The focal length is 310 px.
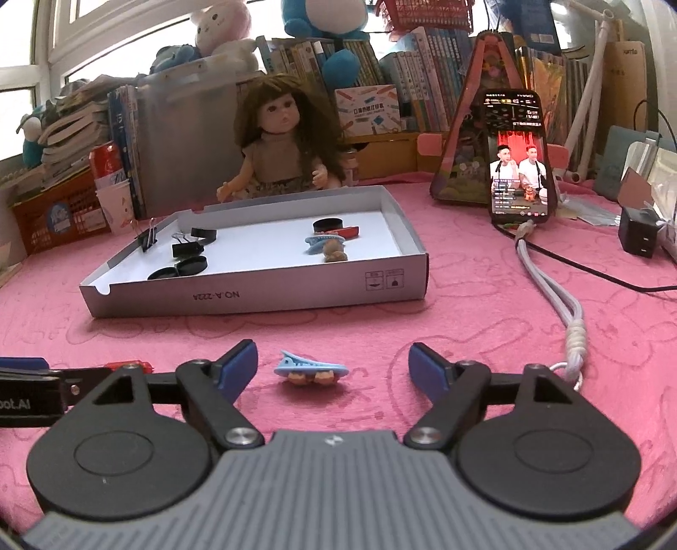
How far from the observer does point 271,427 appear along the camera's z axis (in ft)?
0.455

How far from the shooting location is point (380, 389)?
0.155m

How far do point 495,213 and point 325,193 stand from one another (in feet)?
0.726

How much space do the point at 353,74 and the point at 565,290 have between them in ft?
1.734

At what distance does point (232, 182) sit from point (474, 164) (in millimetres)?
370

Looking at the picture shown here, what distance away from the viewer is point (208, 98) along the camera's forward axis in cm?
51.8

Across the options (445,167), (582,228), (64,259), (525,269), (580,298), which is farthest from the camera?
(64,259)

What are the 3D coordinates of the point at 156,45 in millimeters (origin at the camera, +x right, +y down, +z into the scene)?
(-495, -621, 598)

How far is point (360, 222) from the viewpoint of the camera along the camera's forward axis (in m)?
0.382

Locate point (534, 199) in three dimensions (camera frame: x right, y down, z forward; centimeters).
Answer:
(23.7, -8.4, 31.5)

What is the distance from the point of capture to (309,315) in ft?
0.721

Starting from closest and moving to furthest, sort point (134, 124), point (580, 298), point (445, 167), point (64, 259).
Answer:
point (580, 298) < point (445, 167) < point (64, 259) < point (134, 124)

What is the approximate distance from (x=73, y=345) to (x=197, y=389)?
0.775 ft

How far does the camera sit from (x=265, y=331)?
208 millimetres

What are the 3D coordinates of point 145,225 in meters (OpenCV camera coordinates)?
(-0.372, -0.087, 0.534)

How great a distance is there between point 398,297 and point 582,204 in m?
0.414

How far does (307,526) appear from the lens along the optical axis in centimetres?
3.5

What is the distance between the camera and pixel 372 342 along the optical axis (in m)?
0.189

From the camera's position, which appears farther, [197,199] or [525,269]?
[197,199]

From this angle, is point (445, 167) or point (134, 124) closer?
point (445, 167)

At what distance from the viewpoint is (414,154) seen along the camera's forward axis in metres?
0.566

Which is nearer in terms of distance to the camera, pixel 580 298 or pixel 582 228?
pixel 580 298

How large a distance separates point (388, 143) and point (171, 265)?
17.25 inches
